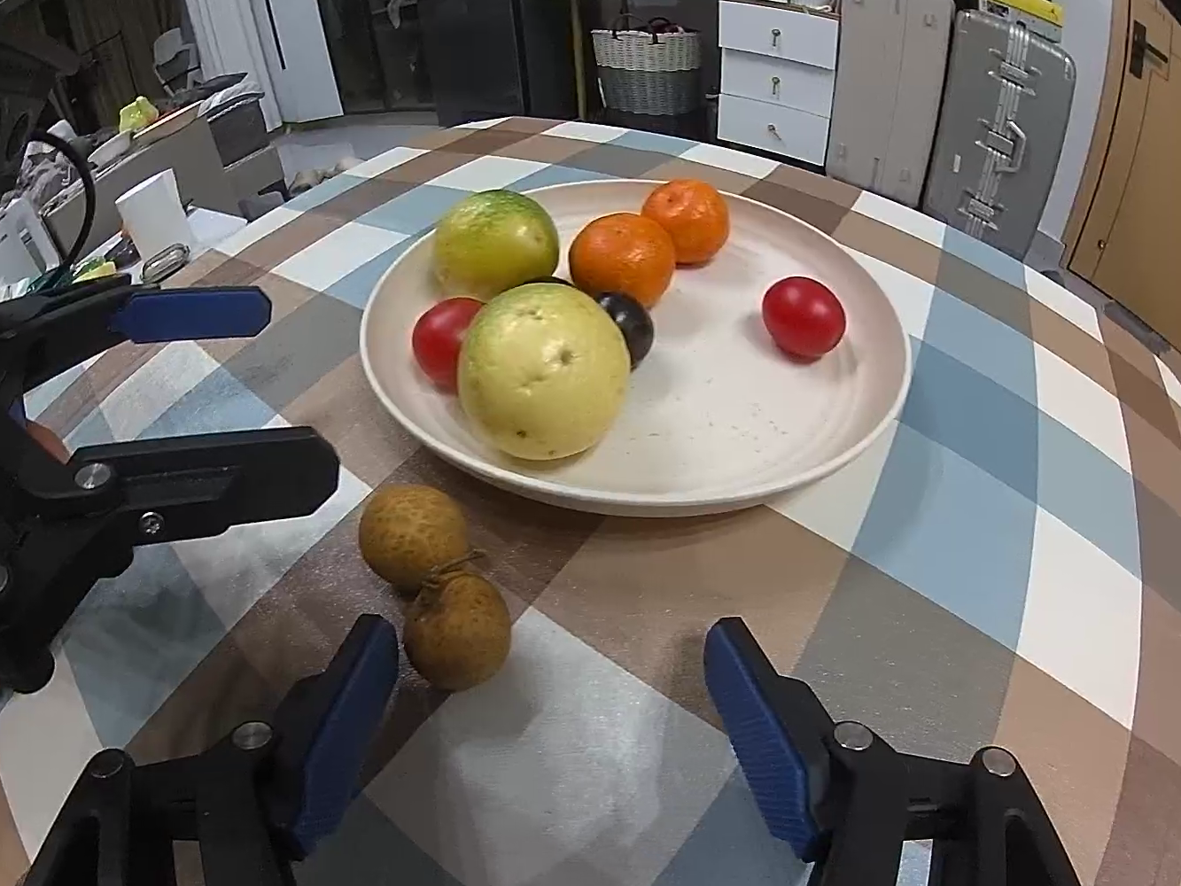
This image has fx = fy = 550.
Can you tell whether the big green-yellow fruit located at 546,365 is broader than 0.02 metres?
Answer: yes
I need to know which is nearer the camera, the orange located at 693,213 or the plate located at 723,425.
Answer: the plate
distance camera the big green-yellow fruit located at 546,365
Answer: ~0.136 metres
